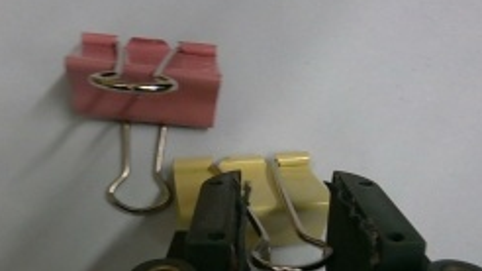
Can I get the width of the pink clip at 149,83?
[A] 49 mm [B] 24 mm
B
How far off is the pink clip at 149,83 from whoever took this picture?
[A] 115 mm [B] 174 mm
A
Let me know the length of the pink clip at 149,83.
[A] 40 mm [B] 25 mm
A
